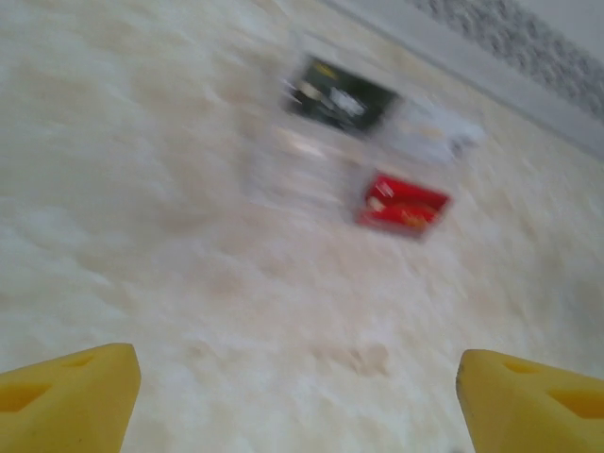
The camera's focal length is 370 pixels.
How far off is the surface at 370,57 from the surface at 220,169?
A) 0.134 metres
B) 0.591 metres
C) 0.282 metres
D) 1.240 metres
C
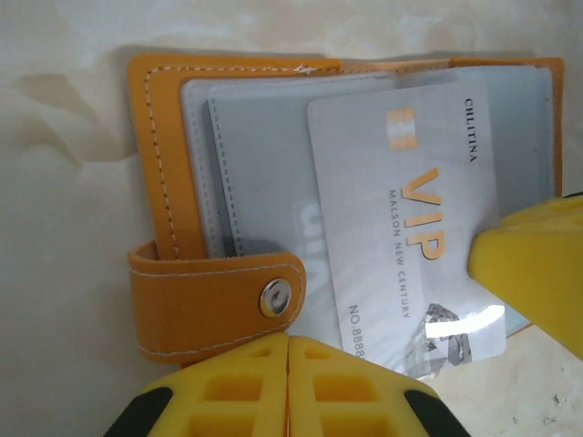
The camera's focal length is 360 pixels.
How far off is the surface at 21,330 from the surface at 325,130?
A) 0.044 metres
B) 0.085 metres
B
